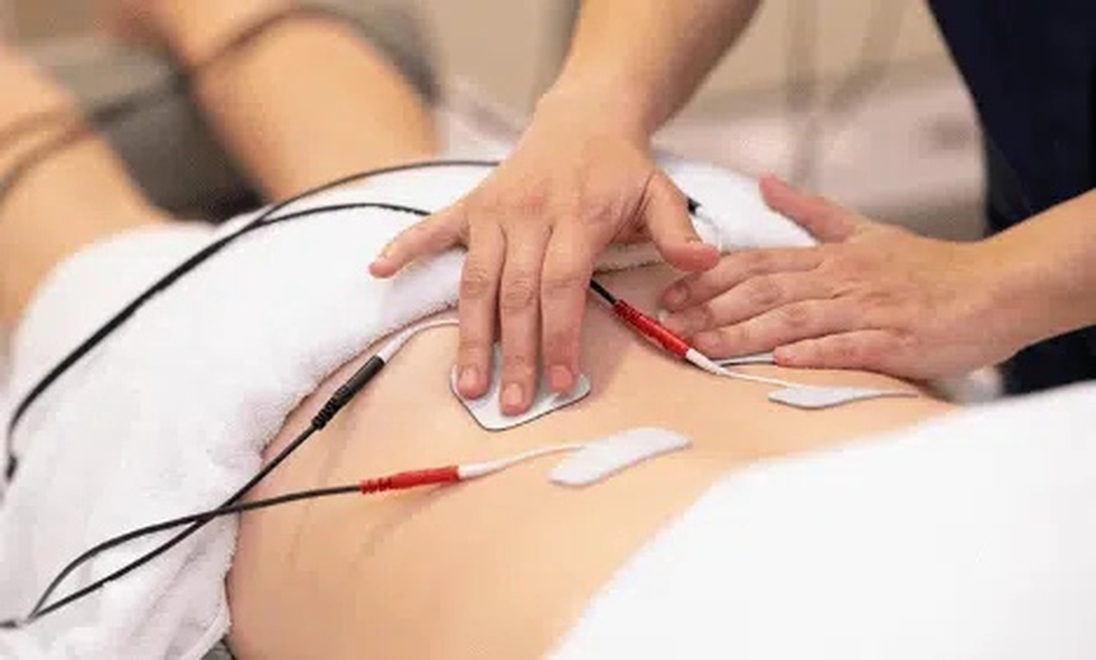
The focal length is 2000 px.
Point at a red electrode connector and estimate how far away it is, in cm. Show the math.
Location: (652, 328)
Endpoints: (614, 303), (687, 352)
Span in pixels = √((687 − 614)² + (352 − 303)²) = 88 px
Actual span ≈ 3.9 cm
Depth = focal length × actual span ÷ span in pixels = 2000 × 3.9 ÷ 88 = 88.6 cm
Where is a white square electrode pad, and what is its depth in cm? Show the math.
Location: (535, 410)
Endpoints: (462, 401), (588, 392)
Span in pixels = √((588 − 462)² + (401 − 392)²) = 126 px
Actual span ≈ 5.5 cm
Depth = focal length × actual span ÷ span in pixels = 2000 × 5.5 ÷ 126 = 87.3 cm
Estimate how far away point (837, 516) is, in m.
0.709
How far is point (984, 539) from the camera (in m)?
0.688
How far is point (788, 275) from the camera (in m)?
0.936
